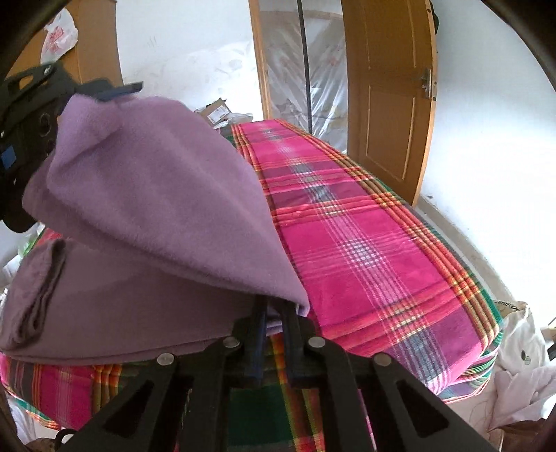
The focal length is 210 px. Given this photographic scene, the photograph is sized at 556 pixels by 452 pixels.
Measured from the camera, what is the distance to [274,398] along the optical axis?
0.092 meters

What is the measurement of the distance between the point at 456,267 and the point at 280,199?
0.194m

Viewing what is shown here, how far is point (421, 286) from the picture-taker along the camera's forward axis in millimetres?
131

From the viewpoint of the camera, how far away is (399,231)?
0.581 ft

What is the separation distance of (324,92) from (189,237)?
201.8cm

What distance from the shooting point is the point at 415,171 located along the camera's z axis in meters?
1.035

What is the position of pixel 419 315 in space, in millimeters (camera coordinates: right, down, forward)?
(97, 48, 114)

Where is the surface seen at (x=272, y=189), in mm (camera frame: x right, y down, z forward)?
(-3, -66, 254)

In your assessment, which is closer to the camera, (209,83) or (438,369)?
(438,369)

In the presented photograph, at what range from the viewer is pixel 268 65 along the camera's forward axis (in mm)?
1268

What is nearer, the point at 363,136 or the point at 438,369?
the point at 438,369

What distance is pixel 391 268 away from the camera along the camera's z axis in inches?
5.80

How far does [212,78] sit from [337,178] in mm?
1412

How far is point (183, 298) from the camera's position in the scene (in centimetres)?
15.1

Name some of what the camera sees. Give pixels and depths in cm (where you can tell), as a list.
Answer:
- purple fleece garment (156, 208)
- plaid bed (364, 243): 17.0 cm

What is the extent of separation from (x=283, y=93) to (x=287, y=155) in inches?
62.22

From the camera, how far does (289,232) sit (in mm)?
191

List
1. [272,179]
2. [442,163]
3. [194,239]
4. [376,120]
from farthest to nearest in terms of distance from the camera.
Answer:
[376,120] > [442,163] > [272,179] > [194,239]
